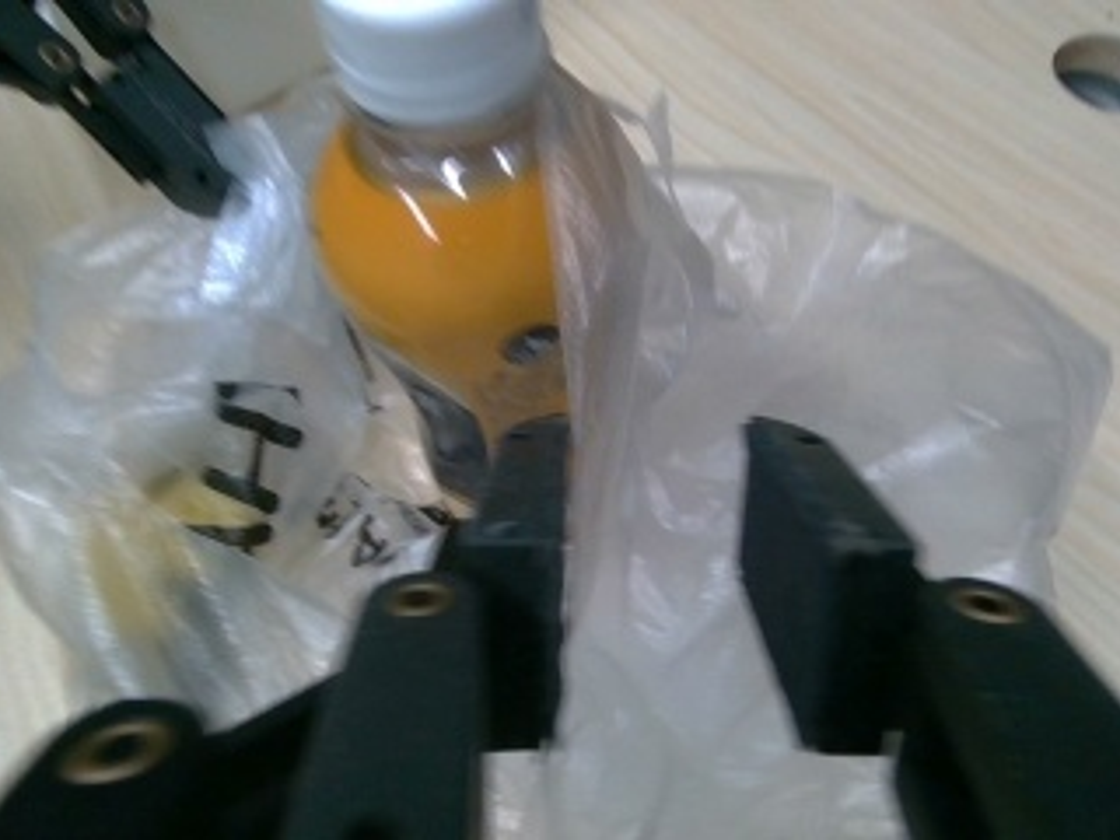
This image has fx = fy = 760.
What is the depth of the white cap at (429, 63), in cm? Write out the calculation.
Real size ≈ 2.9 cm
Opposite edges: (334, 63), (544, 63)
Apparent size = 544 − 334 = 210 px
Distance from the camera = focal length × real size / apparent size = 760 × 2.9 / 210 = 10.5 cm
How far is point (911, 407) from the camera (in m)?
0.23
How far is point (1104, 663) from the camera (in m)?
0.21
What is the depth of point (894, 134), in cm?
30.8
